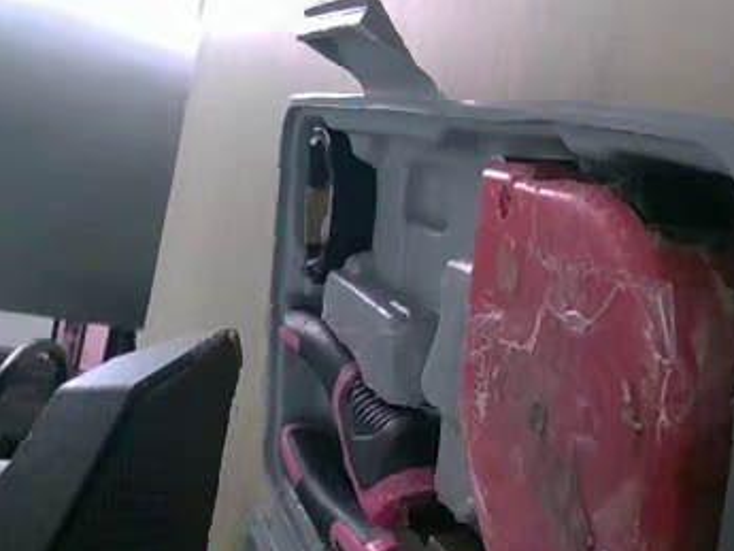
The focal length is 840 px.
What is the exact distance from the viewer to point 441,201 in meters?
0.17

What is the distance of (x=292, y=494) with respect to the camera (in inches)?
9.40

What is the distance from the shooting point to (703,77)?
126mm

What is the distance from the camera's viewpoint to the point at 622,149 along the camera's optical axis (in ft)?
0.32

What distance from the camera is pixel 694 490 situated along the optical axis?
0.08 meters

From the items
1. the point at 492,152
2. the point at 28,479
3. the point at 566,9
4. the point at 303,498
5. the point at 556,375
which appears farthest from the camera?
the point at 303,498

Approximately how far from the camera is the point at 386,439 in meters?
0.17

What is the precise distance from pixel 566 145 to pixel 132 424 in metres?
0.07

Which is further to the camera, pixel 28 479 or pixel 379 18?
pixel 379 18

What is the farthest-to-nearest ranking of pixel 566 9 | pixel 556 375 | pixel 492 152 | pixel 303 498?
pixel 303 498, pixel 566 9, pixel 492 152, pixel 556 375

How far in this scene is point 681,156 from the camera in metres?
0.08

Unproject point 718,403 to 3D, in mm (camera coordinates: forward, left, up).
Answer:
(80, -35, -12)

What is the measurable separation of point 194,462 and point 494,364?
0.04 metres

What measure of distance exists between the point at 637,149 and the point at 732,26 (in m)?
0.04

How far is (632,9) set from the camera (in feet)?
0.48

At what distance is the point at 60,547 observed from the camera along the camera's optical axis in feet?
0.20

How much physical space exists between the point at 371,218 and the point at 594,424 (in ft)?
0.43

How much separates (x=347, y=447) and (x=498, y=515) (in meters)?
0.08

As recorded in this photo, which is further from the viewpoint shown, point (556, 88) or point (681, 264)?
point (556, 88)

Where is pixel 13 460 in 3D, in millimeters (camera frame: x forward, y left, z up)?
(71, 28, -15)

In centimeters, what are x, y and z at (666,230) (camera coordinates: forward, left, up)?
(8.7, -3.2, 0.5)
